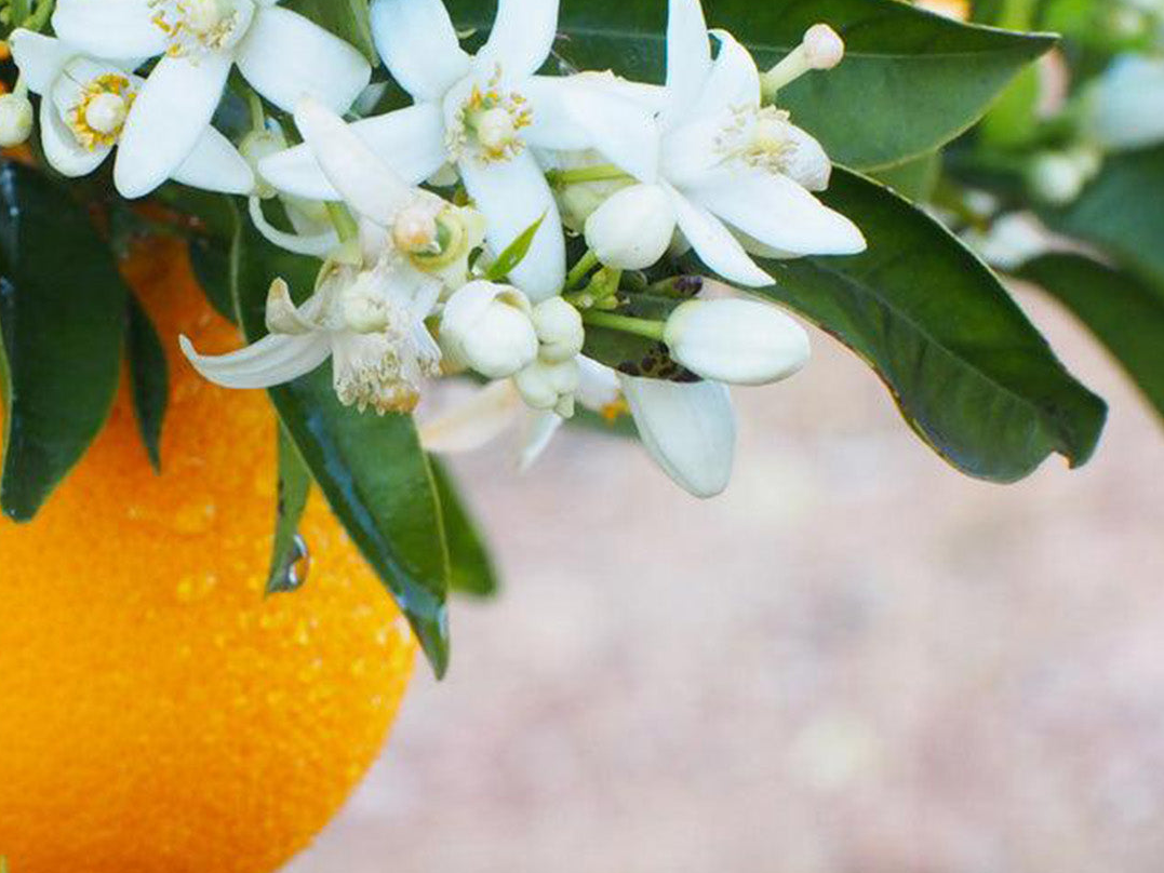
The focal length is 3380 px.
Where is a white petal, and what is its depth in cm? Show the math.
Location: (378, 135)
Endpoints: (266, 180), (441, 133)
Size in pixels = √((441 − 266)² + (180 − 133)²) = 181 px
Physical size ≈ 1.7 cm
Distance = focal length × physical size / size in pixels = 3380 × 1.7 / 181 = 31.7 cm
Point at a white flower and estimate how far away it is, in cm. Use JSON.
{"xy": [473, 106], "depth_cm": 31.4}
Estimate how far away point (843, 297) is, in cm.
34.3
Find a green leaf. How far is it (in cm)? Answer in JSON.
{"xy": [770, 16], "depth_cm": 35.1}
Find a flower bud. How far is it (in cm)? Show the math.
Location: (737, 340)
Endpoints: (667, 330), (808, 353)
Size in pixels = √((808 − 667)² + (353 − 330)²) = 143 px
Physical size ≈ 1.3 cm
Distance = focal length × physical size / size in pixels = 3380 × 1.3 / 143 = 30.7 cm
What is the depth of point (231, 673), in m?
0.396
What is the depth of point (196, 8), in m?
0.314
